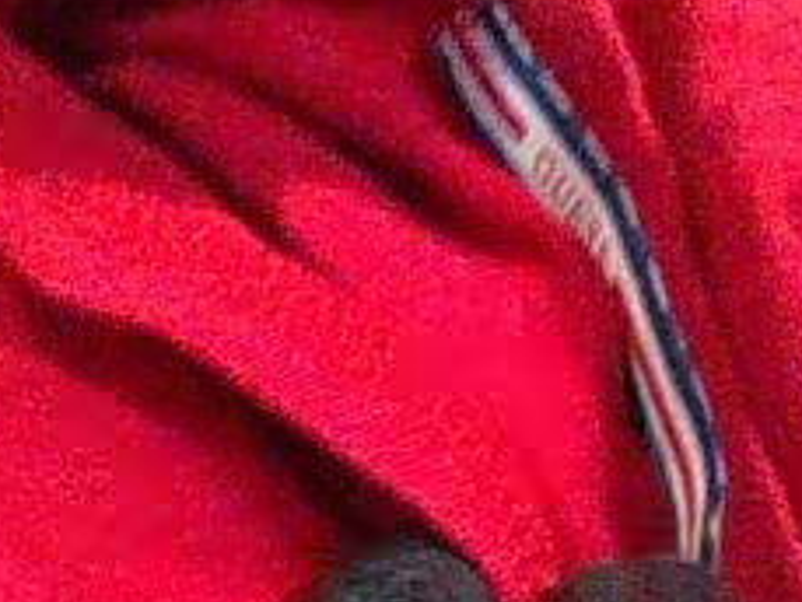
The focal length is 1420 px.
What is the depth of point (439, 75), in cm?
12.3
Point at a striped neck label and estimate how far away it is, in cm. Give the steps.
Position in the image: (590, 229)
Edge pixels: (476, 4), (724, 521)
Size in pixels = √((724 - 476)² + (521 - 4)²) = 573 px
Real size ≈ 4.9 cm
Distance from the camera = focal length × real size / size in pixels = 1420 × 4.9 / 573 = 12.1 cm
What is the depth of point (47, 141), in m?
0.11
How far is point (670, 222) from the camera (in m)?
0.12
